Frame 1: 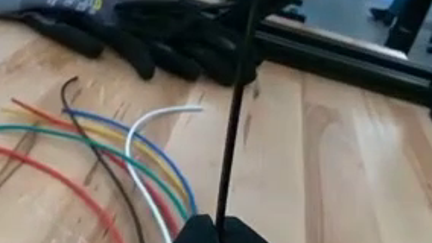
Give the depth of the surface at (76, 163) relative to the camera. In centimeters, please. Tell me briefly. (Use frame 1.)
Depth: 26.8 centimeters.
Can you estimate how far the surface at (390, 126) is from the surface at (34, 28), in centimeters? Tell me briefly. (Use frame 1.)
Just about 31.9 centimeters.
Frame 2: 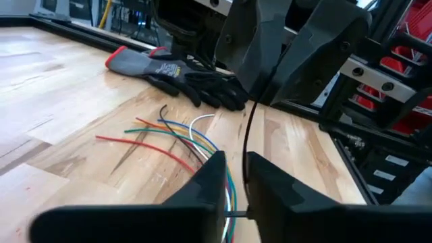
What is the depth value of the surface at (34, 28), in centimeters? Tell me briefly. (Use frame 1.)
Approximately 41.7 centimeters.
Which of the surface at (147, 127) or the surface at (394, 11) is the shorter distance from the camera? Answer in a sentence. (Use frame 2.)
It's the surface at (147, 127).
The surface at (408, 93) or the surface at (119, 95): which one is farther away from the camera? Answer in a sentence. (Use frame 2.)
I think the surface at (119, 95).
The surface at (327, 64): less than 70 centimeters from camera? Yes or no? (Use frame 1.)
Yes
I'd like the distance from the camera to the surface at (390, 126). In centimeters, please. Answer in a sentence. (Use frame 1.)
The camera is 44.1 centimeters from the surface at (390, 126).
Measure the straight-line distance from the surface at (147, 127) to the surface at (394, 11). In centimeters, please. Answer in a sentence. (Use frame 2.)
I'd say 45.3 centimeters.
